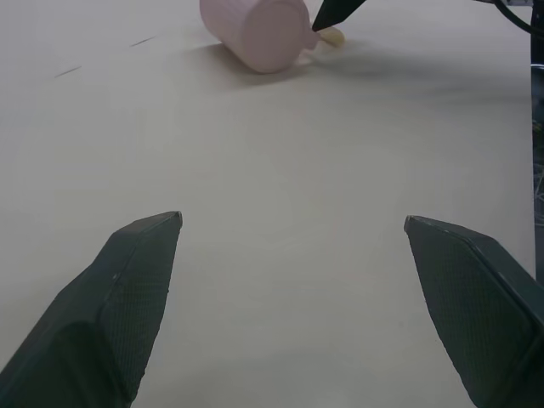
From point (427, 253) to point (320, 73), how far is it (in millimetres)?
262

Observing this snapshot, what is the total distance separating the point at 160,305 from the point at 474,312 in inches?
2.82

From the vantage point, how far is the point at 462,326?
73 millimetres

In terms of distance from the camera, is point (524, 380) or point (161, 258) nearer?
point (524, 380)

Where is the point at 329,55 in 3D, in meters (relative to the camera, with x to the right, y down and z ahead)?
(0.058, -0.151, 0.337)

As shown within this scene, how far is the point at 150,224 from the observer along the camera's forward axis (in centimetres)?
8.2

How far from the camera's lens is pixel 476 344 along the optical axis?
0.225 feet

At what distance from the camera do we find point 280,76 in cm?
30.6

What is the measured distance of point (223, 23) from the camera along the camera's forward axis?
0.924 ft

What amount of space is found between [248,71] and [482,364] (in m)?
0.296

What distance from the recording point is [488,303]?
65 millimetres

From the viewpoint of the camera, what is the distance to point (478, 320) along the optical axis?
2.67 inches

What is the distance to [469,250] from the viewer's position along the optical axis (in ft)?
0.234

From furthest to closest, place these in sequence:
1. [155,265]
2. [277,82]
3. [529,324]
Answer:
[277,82] → [155,265] → [529,324]

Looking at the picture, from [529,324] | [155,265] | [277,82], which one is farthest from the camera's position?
[277,82]

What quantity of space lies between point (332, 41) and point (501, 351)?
1.104 ft

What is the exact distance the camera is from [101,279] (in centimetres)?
6.2

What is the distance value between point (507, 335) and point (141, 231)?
0.249 feet

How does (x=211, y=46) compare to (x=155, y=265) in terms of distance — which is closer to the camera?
(x=155, y=265)

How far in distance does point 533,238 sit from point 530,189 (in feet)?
0.177

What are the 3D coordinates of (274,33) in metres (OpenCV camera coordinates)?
(0.002, -0.143, 0.277)

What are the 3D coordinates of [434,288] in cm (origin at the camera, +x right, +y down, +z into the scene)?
(4.2, 2.1, 8.5)

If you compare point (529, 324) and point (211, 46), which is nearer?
point (529, 324)
